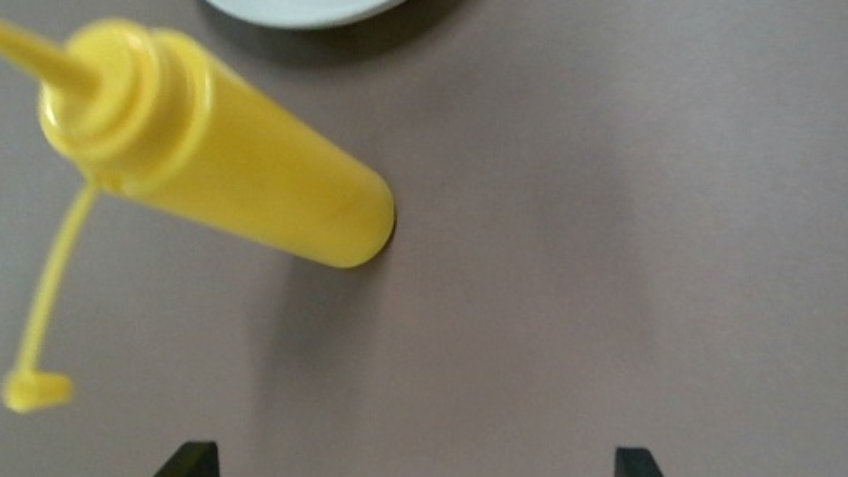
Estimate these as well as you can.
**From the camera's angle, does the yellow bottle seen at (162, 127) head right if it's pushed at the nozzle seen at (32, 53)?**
no

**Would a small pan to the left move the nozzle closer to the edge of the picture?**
no

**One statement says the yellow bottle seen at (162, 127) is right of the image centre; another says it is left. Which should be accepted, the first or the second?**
the second

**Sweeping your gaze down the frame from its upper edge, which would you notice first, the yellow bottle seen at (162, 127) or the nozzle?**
the nozzle

